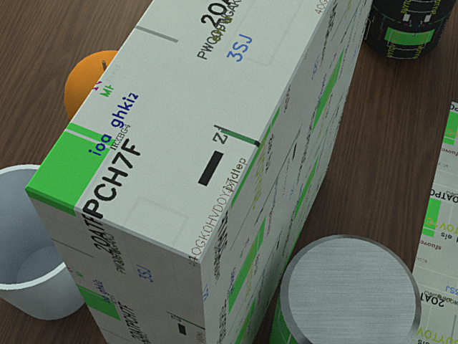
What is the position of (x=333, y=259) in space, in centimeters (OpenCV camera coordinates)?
(5.6, 4.6, 35.8)

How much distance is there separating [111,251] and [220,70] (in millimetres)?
64

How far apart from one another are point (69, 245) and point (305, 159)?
148 mm

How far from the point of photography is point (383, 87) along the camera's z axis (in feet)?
1.812

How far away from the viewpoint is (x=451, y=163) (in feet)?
1.694

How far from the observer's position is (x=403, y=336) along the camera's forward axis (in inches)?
13.30

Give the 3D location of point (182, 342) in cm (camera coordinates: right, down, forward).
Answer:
(-1.7, 6.4, 25.4)

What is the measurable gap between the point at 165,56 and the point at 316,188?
28.3 centimetres

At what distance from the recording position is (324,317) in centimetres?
34.2

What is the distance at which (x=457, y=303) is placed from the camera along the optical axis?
46.1 cm

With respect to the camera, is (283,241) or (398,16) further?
(398,16)

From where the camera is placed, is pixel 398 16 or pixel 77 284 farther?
pixel 398 16

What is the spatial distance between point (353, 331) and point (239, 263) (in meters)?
0.121

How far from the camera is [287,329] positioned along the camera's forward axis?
13.62 inches

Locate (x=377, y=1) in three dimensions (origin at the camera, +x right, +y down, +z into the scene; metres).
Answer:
(0.116, -0.134, 0.525)

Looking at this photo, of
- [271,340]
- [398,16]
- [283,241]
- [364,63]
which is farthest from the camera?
[364,63]

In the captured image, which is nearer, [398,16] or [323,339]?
[323,339]

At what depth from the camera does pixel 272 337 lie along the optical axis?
40.7cm

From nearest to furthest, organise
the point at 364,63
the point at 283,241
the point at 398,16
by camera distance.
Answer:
the point at 283,241 → the point at 398,16 → the point at 364,63

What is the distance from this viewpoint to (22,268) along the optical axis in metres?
0.467

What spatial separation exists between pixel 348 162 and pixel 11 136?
0.863 feet

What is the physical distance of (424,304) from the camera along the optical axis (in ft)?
1.510

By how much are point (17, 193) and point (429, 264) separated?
28.5 cm
